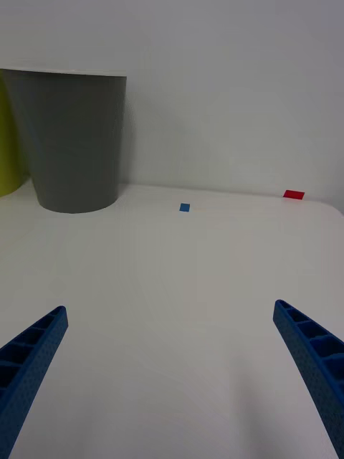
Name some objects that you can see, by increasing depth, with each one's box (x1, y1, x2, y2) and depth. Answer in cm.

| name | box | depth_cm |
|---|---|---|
| gray bucket | [3, 70, 126, 213] | 43.0 |
| blue square | [180, 203, 190, 212] | 57.0 |
| red square | [283, 190, 305, 199] | 65.0 |

